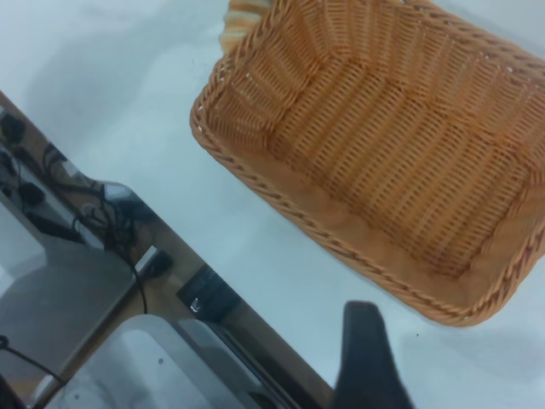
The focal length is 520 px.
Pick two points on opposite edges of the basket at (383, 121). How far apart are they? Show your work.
Physical size ≈ 20.4 cm
Edges: (322, 245), (467, 23)
Apparent size = √((467 - 322)² + (245 - 23)²) = 265 px
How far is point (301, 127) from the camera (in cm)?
49.9
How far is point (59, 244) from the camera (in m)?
1.195
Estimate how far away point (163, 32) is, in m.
0.581
